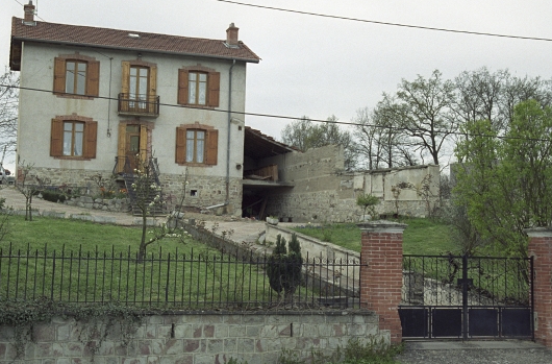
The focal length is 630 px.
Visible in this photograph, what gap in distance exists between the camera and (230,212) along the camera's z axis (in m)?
29.9

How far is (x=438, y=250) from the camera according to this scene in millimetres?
18310

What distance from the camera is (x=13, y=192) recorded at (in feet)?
87.7

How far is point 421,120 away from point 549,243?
30.7 m

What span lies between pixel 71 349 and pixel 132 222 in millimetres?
12171

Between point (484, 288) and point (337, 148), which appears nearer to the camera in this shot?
point (484, 288)

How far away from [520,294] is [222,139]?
63.6ft

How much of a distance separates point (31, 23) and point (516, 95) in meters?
29.2

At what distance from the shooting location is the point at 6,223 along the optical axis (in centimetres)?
1467

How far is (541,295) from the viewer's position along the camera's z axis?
11.5 meters

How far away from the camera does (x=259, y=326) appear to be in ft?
31.6

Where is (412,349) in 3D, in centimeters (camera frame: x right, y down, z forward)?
(222, 273, 1053)

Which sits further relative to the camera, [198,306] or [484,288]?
[484,288]

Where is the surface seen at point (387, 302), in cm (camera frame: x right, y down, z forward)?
(181, 196, 1043)

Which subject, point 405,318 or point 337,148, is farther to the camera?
point 337,148

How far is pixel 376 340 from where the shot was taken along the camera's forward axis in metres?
10.2

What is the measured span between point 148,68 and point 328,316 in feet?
69.2

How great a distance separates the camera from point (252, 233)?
2133cm

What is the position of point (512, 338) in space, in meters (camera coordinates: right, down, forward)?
(4.14, 2.73, 11.40)

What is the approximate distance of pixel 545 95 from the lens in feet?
134

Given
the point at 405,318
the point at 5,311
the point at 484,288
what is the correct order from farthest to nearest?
1. the point at 484,288
2. the point at 405,318
3. the point at 5,311

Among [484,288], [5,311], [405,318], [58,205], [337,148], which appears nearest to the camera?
[5,311]

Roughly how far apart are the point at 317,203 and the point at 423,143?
1381 centimetres
